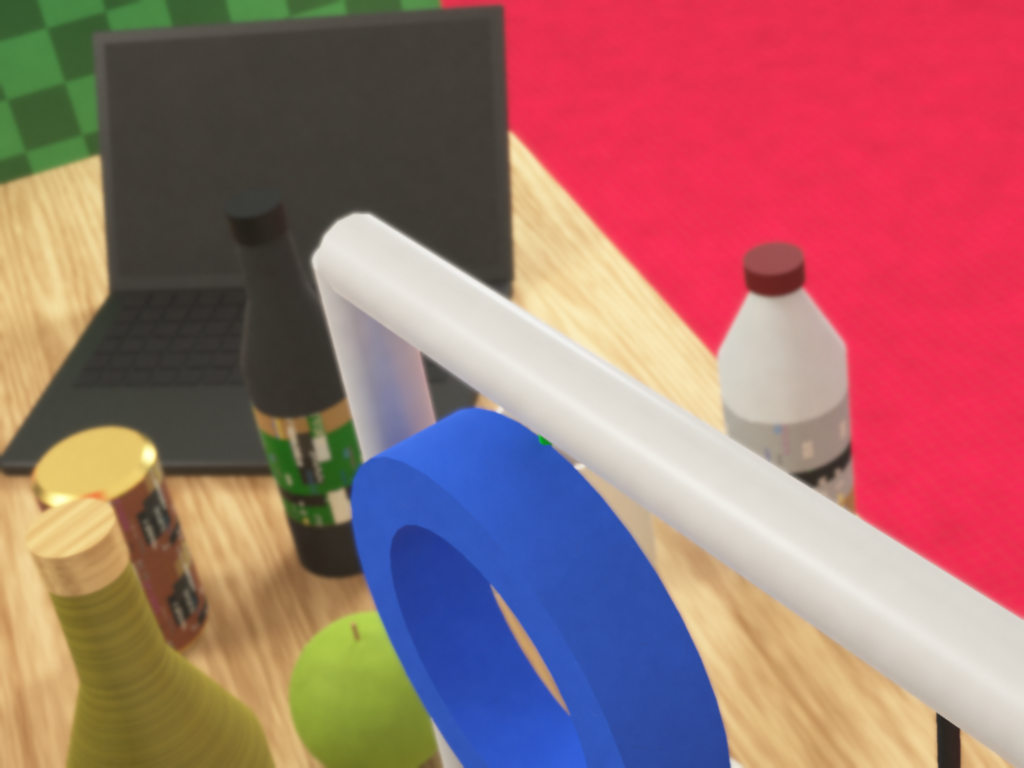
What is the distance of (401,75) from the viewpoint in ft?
3.99

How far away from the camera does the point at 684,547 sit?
97.7 cm

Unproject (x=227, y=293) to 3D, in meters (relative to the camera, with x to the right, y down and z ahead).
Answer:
(-0.204, -0.065, 1.256)

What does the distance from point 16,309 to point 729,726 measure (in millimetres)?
691

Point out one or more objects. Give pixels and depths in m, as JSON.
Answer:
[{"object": "bottle", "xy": [296, 387], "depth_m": 0.924}]

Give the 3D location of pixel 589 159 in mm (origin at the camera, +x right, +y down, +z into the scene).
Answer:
(125, -363, 2833)

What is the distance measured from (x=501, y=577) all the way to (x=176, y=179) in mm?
963

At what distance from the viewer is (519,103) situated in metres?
3.04

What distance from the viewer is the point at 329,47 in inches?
48.31

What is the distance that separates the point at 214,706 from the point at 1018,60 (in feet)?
8.28

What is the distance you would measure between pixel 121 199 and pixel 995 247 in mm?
1507

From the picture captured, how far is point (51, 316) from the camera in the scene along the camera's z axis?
1294mm

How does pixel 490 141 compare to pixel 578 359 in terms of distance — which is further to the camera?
pixel 490 141

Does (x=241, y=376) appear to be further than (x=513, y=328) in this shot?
Yes

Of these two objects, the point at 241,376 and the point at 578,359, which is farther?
the point at 241,376

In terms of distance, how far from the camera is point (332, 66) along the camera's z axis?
1.23 m

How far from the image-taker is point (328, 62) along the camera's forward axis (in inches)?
48.36

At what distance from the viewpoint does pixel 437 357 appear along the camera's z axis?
1.200ft
